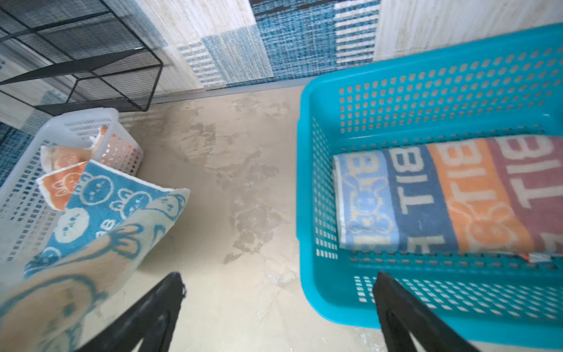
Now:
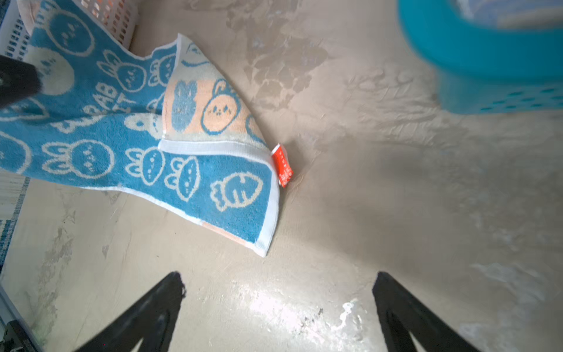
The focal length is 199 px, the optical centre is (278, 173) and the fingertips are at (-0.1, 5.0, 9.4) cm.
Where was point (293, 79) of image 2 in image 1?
[262, 232]
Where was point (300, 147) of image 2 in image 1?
[268, 283]
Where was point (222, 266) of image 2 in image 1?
out of view
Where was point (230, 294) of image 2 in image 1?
out of view
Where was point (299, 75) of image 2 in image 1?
[266, 231]
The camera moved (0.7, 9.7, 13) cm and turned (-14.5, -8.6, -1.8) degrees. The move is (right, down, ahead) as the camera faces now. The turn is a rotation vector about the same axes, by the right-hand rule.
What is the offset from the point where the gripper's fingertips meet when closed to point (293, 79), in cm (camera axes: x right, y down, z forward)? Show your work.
Same point in image 1: (262, 232)
Lens distortion: small, but non-square pixels can throw off triangulation
Depth by eye ≈ 20.3 cm
Right of the camera ≈ 1.6 cm
Down from the camera ≈ -9.0 cm
Offset = (right, down, depth) - fingertips = (1.6, -9.0, 20.3) - (-0.1, 5.0, 9.4) = (1.7, -14.0, 10.9) cm
Between the fingers? no
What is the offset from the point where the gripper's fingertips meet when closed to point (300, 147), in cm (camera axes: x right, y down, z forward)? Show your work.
Same point in image 1: (268, 283)
Lens distortion: small, but non-square pixels can throw off triangulation
Depth by eye ≈ 18.8 cm
Right of the camera ≈ 2.1 cm
Down from the camera ≈ -2.3 cm
Offset = (right, down, depth) - fingertips = (2.1, -2.3, 18.8) - (-0.1, 5.0, 9.4) = (2.2, -7.3, 9.4) cm
Between the fingers? no
